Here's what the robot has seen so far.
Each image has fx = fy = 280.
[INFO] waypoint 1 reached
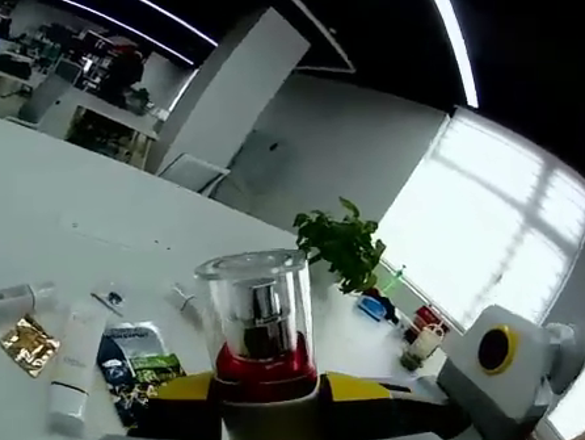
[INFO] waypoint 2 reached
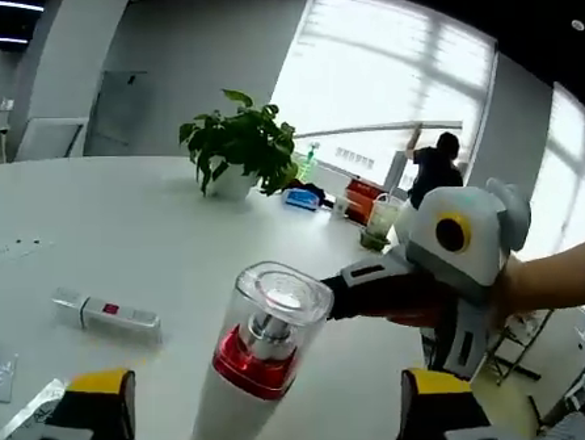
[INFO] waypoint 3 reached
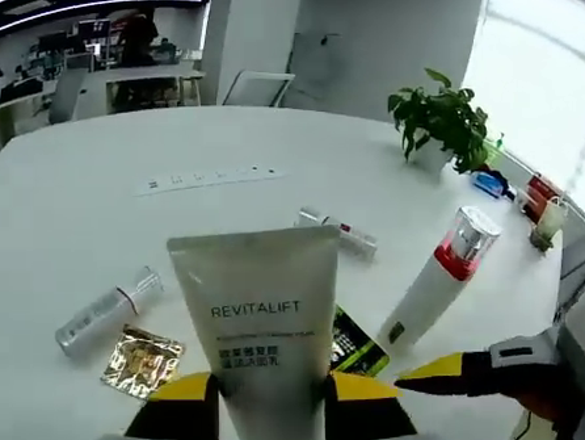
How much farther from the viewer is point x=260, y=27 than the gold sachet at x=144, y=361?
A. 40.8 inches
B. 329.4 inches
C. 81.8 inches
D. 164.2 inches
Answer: C
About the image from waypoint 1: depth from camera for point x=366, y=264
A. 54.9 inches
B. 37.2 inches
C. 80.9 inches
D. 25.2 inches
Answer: B
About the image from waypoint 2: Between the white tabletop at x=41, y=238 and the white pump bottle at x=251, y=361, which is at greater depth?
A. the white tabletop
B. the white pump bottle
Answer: A
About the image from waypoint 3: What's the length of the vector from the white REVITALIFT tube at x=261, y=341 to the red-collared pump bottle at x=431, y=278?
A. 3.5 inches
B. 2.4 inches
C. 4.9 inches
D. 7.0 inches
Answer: D
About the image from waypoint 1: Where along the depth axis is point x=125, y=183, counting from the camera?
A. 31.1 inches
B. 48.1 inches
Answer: A
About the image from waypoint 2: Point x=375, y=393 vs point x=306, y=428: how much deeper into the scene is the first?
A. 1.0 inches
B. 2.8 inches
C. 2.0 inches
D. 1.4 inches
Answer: B
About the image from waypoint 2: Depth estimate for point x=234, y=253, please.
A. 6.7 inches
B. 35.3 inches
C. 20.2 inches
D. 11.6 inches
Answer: C
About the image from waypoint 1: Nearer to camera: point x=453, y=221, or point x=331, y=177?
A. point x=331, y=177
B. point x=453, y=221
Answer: B
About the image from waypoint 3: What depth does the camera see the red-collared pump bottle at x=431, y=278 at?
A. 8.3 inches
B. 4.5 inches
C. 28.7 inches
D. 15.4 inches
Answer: A
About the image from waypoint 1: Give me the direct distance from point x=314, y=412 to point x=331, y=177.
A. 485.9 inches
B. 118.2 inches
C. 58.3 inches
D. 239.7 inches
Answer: B
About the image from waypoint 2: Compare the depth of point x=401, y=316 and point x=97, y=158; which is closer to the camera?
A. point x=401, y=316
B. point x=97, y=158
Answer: A
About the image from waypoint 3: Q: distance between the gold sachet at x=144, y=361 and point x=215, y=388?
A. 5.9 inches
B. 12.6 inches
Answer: A
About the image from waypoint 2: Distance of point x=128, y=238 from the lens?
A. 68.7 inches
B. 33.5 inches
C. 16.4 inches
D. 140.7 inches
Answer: C
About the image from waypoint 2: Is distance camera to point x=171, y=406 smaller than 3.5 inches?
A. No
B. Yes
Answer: A
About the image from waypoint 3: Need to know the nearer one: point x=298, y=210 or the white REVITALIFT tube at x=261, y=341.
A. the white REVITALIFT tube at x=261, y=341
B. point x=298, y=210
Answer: A
